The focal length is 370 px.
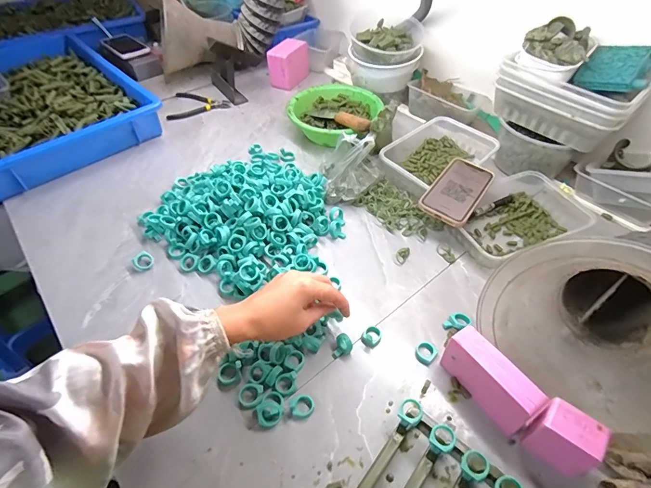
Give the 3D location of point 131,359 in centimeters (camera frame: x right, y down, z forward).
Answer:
(-17.4, 10.4, 33.5)

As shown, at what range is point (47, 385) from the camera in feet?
1.012

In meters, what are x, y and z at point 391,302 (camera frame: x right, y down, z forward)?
(0.097, 0.086, 0.549)

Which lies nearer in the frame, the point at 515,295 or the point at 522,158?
the point at 515,295

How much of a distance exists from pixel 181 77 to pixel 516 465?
110.2cm

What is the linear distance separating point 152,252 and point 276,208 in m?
0.215

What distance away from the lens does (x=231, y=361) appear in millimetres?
472

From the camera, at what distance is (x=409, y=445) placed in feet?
1.369

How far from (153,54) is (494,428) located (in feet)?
3.889

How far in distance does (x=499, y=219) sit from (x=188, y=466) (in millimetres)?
593

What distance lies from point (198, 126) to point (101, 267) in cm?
42.4

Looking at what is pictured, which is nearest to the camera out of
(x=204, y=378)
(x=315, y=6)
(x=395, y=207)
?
(x=204, y=378)

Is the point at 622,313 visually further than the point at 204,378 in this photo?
Yes

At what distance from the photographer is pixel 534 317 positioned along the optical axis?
46.1cm

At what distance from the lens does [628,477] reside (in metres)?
0.391

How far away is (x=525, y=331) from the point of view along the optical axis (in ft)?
1.504

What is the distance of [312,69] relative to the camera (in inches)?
42.06

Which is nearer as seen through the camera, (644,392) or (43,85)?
(644,392)

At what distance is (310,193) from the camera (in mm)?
648

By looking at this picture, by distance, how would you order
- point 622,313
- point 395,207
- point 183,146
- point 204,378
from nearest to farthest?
point 204,378 → point 622,313 → point 395,207 → point 183,146

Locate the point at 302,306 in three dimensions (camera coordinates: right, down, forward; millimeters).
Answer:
(-26, 70, 420)

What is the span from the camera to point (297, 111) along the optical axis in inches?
34.25

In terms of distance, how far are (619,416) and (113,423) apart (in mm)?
493
